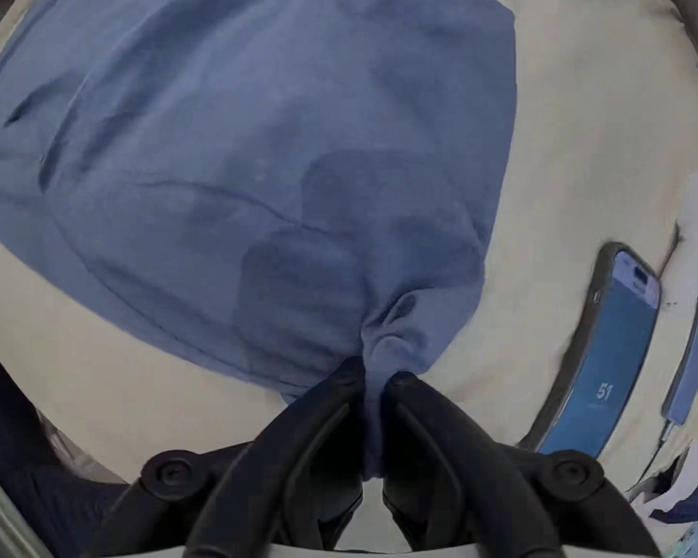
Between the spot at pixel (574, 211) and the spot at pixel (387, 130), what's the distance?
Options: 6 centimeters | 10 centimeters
10 centimeters
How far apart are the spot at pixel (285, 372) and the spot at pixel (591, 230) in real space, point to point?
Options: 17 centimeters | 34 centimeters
17 centimeters
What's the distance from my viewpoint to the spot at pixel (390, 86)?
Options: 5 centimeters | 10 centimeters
10 centimeters
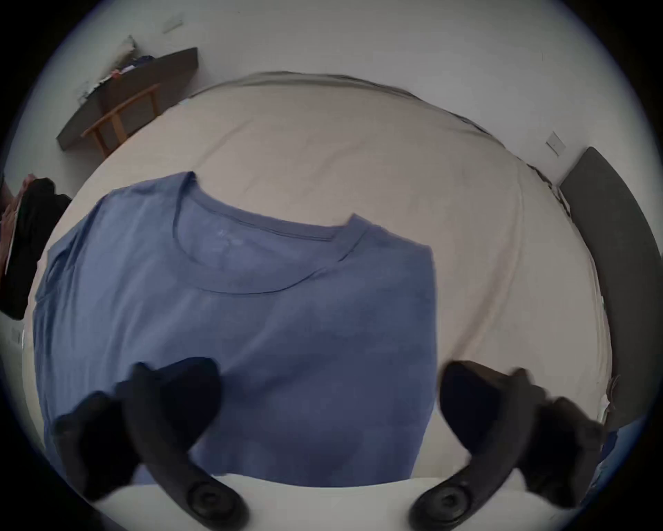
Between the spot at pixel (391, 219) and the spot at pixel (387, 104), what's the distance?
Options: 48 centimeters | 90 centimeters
48 centimeters
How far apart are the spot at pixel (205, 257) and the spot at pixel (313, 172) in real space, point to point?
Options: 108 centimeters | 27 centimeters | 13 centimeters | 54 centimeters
13 centimeters
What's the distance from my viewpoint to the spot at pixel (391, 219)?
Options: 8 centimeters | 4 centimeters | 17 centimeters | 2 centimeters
17 centimeters
